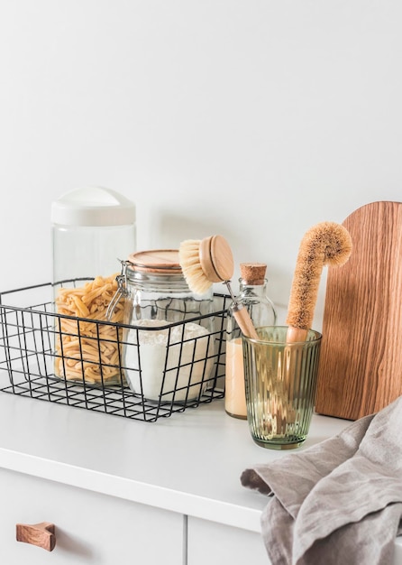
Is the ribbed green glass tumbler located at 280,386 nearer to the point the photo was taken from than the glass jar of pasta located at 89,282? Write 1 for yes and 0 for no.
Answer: 1
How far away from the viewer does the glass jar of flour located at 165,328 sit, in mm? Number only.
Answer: 1333
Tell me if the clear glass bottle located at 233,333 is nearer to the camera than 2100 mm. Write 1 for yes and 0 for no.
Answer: 1
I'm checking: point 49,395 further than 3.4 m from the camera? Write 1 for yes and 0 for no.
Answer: 0
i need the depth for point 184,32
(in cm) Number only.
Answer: 148.4
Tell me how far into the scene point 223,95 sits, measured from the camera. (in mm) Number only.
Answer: 1465
